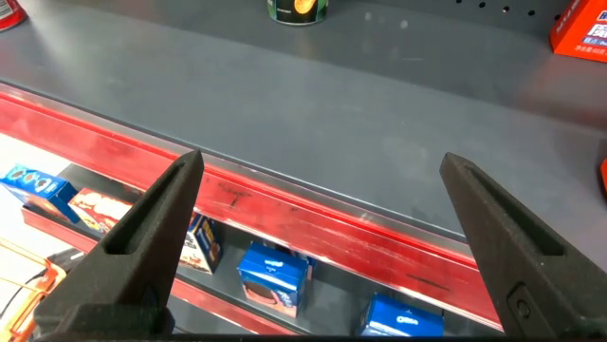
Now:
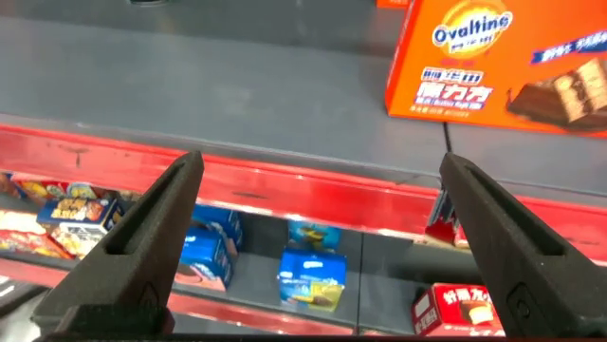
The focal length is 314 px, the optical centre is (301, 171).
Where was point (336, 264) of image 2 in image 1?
[432, 325]
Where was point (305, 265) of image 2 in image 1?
[399, 319]
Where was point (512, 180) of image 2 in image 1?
out of view
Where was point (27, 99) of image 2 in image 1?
[188, 122]
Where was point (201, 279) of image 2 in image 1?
[276, 303]
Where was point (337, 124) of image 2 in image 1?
[547, 215]
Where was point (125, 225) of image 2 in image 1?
on the gripper
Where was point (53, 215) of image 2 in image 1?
hidden
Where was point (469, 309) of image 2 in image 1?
out of view
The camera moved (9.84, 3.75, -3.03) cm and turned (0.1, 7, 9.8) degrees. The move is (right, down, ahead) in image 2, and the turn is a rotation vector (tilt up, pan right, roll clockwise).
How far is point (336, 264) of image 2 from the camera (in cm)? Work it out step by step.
In image 1: (432, 325)
Lens distortion: small
Corrected for the turn = (432, 325) rotated by (-0.1, -7, -9.8) degrees = (412, 298)
Disparity in x = 412 - 336 = 76 px
Pixels from centre = 412 - 301 = 111 px
Depth = (focal length · move right - pixels from centre · move ahead) / disparity = (314 · 9.84 - 111 · (-3.03)) / 76 = (3089.76 - (-336.33)) / 76 = 3426.09 / 76 = 45.1 cm
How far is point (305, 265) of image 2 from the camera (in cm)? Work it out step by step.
In image 1: (399, 319)
Lens distortion: small
Corrected for the turn = (399, 319) rotated by (-0.1, -7, -9.8) degrees = (381, 300)
Disparity in x = 381 - 305 = 76 px
Pixels from centre = 381 - 301 = 80 px
Depth = (focal length · move right - pixels from centre · move ahead) / disparity = (314 · 9.84 - 80 · (-3.03)) / 76 = (3089.76 - (-242.4)) / 76 = 3332.16 / 76 = 43.8 cm
